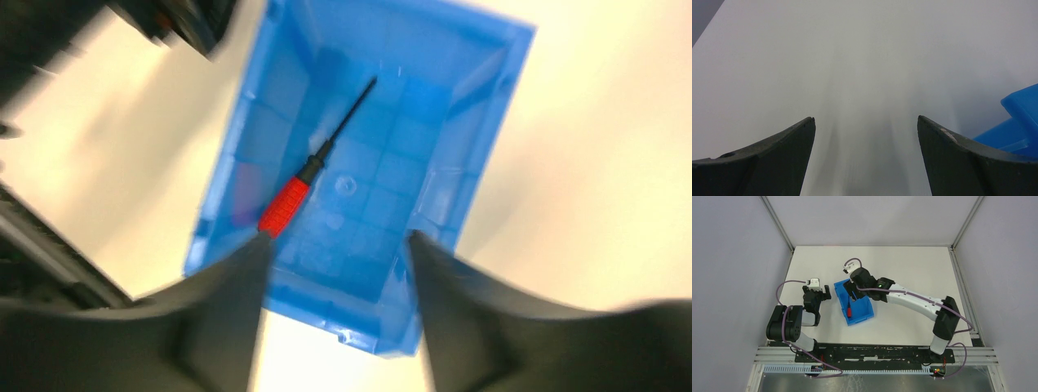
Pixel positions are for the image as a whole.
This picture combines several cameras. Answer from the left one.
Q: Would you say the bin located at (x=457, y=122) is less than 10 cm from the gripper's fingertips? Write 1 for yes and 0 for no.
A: 0
